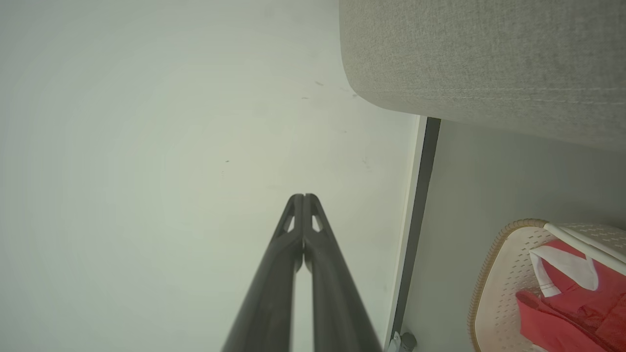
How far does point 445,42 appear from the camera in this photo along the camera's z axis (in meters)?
0.17

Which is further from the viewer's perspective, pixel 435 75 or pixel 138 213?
pixel 138 213

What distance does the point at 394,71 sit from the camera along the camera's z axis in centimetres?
25.8

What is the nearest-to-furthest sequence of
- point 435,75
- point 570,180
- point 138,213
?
point 435,75 → point 570,180 → point 138,213

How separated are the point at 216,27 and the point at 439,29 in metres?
0.50

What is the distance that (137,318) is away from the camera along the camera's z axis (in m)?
0.80

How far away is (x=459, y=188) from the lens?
627 millimetres

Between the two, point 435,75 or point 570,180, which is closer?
point 435,75

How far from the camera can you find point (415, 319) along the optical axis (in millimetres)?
890

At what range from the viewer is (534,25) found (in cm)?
11.0

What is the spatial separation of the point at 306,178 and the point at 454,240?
1.483 feet

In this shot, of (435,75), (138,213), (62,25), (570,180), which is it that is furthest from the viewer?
(138,213)

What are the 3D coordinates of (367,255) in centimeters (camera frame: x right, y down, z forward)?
(18.4, 21.6, 82.0)

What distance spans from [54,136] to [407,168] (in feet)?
2.99

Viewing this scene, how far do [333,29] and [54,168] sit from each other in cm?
76.0

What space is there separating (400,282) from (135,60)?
1.03 meters

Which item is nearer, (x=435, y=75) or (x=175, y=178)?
(x=435, y=75)

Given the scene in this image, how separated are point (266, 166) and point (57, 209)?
1.889ft

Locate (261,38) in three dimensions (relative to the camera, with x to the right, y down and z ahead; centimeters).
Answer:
(-11.7, -34.3, 51.9)

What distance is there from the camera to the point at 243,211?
69.2 centimetres

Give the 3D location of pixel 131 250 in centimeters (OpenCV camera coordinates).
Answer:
(-54.6, 16.9, 68.8)

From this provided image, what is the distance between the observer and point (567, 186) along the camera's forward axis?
0.38 metres

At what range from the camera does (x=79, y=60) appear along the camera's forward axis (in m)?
0.48
